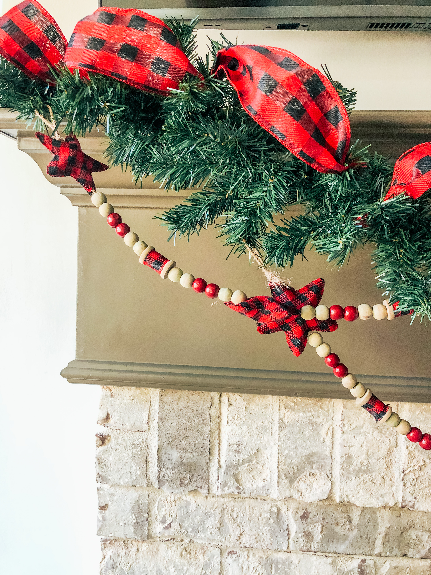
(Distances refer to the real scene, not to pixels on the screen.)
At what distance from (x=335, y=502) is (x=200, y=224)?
0.61 metres

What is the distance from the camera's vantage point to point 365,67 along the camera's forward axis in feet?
2.13

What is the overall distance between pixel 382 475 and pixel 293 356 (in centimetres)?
29

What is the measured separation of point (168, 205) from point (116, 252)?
13cm

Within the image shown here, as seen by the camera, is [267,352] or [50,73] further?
[267,352]

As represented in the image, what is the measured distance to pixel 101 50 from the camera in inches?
14.0

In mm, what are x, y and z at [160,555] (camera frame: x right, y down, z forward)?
(-112, 547, 778)

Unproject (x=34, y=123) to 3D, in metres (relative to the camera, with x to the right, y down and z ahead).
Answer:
(-0.26, -0.23, 0.54)

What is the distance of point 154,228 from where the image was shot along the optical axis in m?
0.69

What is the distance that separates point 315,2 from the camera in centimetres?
59

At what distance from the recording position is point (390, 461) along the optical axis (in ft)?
2.33

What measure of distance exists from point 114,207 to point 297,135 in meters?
0.43

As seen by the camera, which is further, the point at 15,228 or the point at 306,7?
the point at 15,228

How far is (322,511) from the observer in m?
0.73

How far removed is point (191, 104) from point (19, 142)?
432 mm

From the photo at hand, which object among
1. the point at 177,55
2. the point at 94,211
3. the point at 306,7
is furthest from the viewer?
the point at 94,211

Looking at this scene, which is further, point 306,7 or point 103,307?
point 103,307

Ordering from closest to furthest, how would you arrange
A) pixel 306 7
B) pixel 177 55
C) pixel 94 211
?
1. pixel 177 55
2. pixel 306 7
3. pixel 94 211

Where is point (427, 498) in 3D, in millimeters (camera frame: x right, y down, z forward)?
(395, 392, 708)

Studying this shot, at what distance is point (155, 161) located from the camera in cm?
42

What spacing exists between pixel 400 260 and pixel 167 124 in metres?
0.27

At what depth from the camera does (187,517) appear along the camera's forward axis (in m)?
0.76

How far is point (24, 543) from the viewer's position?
85 centimetres
